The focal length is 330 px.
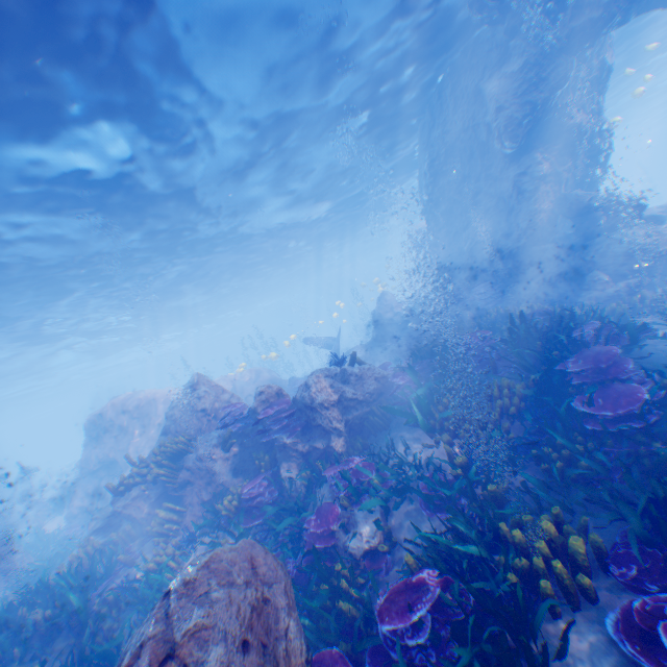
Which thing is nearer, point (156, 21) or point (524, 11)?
point (156, 21)

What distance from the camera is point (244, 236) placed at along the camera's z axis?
23719 millimetres

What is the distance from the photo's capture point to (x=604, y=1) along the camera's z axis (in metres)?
10.5

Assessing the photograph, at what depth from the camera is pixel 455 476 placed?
22.1 ft

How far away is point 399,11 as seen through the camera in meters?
10.8

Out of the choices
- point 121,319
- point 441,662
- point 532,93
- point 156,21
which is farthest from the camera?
point 121,319

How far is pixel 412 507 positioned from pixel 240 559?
3.69m

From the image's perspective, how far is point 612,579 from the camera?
165 inches

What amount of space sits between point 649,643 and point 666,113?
70861 millimetres

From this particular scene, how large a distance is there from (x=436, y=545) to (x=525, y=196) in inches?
585

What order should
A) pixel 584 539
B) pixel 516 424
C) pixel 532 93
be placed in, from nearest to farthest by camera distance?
pixel 584 539 → pixel 516 424 → pixel 532 93

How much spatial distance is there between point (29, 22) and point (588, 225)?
63.2 feet

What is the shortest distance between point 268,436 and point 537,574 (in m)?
6.61

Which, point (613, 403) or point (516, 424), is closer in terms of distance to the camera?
point (613, 403)

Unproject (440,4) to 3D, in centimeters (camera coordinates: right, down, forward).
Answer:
(360, -1107, 1123)

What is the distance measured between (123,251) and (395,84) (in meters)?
16.0

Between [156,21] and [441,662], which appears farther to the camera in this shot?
[156,21]

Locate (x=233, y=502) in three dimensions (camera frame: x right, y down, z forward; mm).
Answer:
(-2553, 4344, 8555)

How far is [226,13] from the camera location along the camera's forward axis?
8.53 meters

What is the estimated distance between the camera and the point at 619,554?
4.25 m

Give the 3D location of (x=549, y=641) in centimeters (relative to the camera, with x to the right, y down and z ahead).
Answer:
(250, 357, 386)

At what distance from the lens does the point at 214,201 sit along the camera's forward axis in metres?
17.3

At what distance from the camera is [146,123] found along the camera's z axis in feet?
35.3
